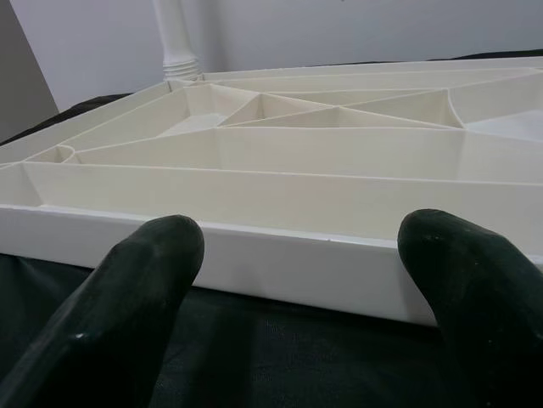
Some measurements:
1. Give the depth of the point at <142, 382> relative to the camera.
approximately 65mm
2. Distance of the point at <214, 303> relative to the point at <142, 382>?
approximately 90mm
3. Camera-to-point at <214, 303> range?
approximately 154mm
